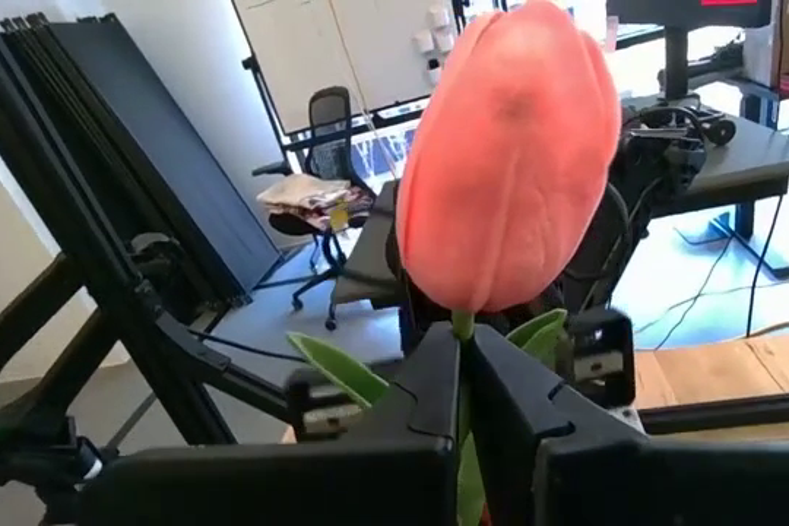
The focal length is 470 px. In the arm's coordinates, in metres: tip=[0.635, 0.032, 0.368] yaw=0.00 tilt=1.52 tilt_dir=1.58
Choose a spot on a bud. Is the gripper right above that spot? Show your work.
Bud: pixel (506, 161)
Spot straight below the gripper: (472, 343)
Offset right in the picture ≈ 0.014 m
Offset up in the picture ≈ -0.005 m, after correcting for the viewing angle (in raw pixels, the point is above the landing spot)
Picture right, in the arm's axes = (cos(yaw), sin(yaw)) = (cos(0.00), sin(0.00)) = (1.000, 0.000)
Picture up, in the arm's axes = (-sin(yaw), cos(yaw)) = (0.000, 1.000)
Move = offset right · picture right + offset up · picture up = 0.014 · (1.000, 0.000) + (-0.005) · (0.000, 1.000) = (0.014, -0.005) m
Goal = tip + move = (0.635, 0.032) + (0.014, -0.005) = (0.649, 0.027) m
Distance to move = √(0.014² + (-0.005)²) = 0.015 m
Lined up (within 0.02 m)? 0.015 < 0.02, so yes
